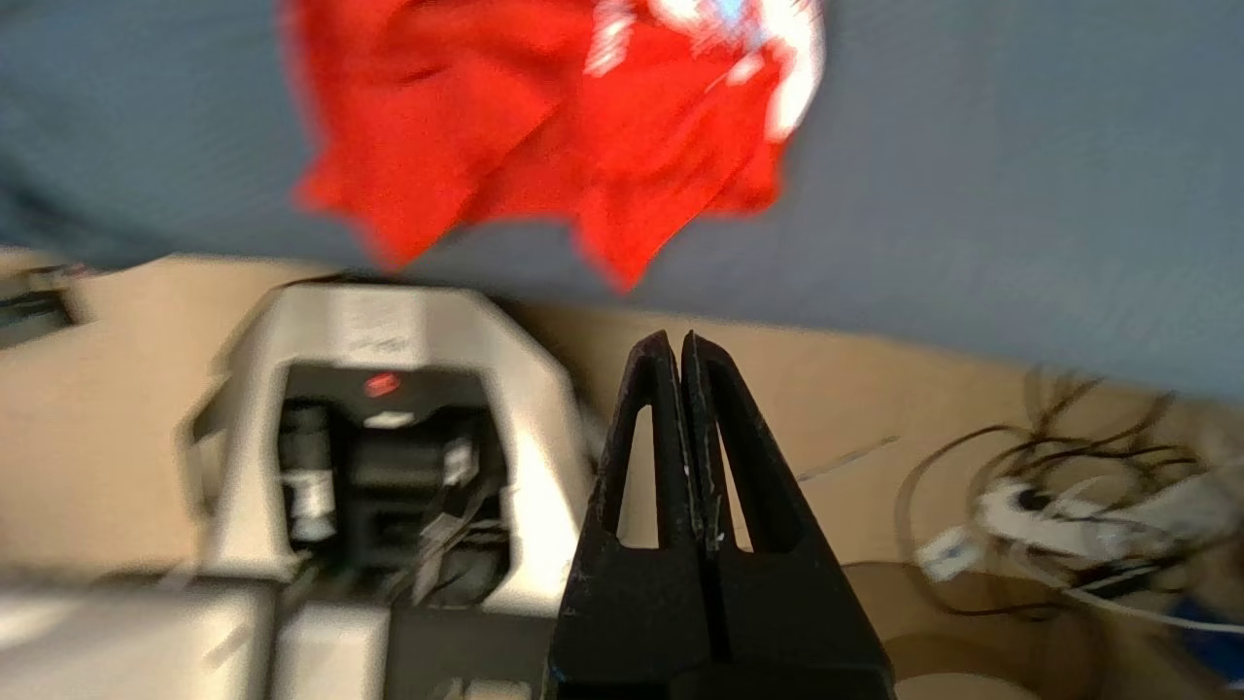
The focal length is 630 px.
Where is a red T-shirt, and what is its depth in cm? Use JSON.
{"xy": [545, 127], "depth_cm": 35.4}
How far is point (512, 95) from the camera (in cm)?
33.5
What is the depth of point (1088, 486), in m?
0.918
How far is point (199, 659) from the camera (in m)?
0.349
